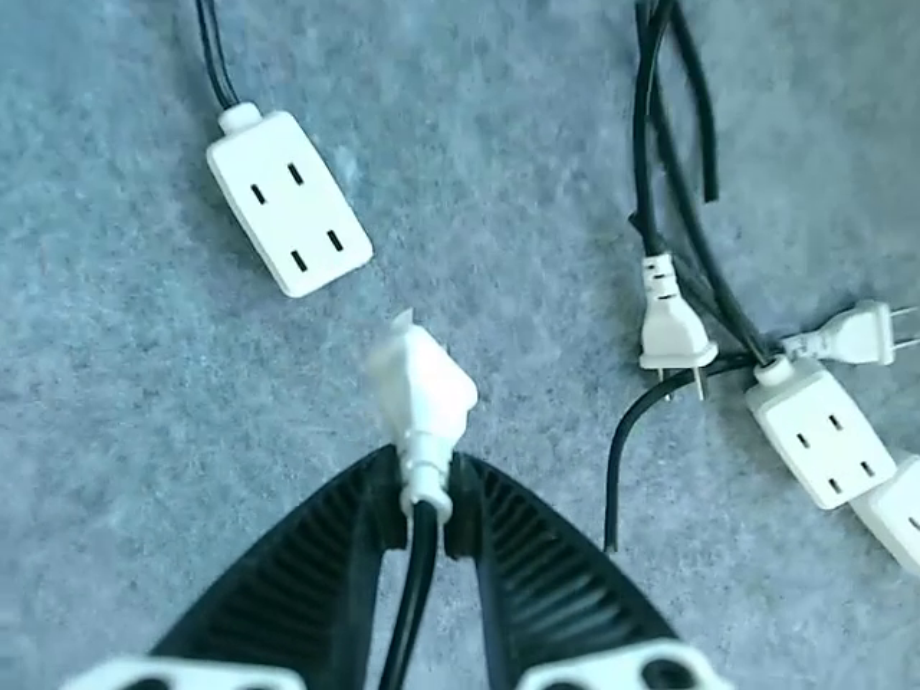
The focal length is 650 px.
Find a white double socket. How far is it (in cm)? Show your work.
Location: (289, 201)
Opposite edges: (233, 109), (332, 279)
Apparent span = √((332 − 233)² + (279 − 109)²) = 197 px
Actual span ≈ 5.5 cm
Distance = focal length × actual span ÷ apparent span = 650 × 5.5 ÷ 197 = 18.1 cm
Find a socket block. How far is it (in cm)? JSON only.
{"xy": [822, 433], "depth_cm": 22.3}
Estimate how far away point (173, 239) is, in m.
0.197
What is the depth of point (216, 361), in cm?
20.3
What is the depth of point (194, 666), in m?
0.073
